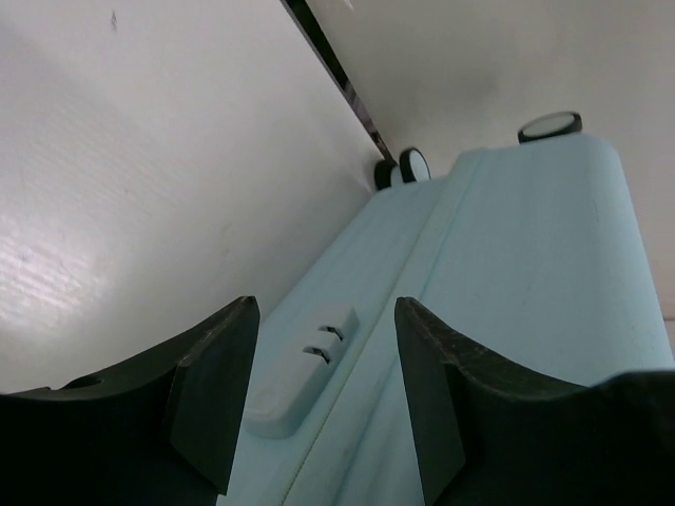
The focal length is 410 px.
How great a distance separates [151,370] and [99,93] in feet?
0.643

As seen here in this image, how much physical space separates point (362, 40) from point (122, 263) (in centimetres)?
31.8

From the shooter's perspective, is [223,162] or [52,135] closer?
[52,135]

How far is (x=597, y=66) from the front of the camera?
38.5cm

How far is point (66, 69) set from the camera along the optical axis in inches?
8.01

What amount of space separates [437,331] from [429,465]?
0.103 ft

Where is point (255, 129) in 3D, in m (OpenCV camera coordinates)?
(-0.065, -0.100, 0.317)

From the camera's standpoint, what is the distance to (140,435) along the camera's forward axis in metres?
0.065

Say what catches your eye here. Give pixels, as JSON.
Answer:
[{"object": "smooth pale fitting", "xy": [301, 369]}]

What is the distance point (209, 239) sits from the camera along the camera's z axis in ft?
0.892

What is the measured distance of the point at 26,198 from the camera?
0.606 feet

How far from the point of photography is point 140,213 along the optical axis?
231 mm

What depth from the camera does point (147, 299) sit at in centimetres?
23.0

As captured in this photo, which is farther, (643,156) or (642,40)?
(643,156)

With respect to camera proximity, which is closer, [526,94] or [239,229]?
[239,229]

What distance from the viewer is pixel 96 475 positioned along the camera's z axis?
5.8 cm

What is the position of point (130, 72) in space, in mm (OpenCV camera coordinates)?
(-119, -106, 232)

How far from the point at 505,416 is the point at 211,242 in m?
0.247
